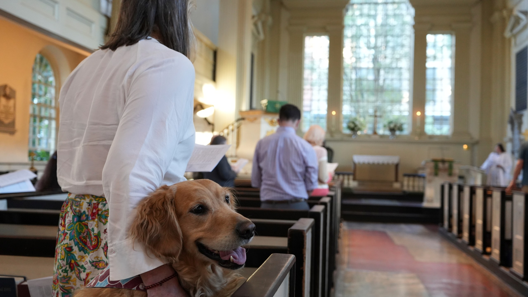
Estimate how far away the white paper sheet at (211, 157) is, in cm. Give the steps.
Edges: (185, 171), (230, 145)
Physical span ≈ 18.3 cm
Span in pixels = √((230 − 185)² + (171 − 145)²) = 52 px
Focal length ≈ 420 px
Distance = focal length × physical span ÷ span in pixels = 420 × 18.3 ÷ 52 = 147.8 cm
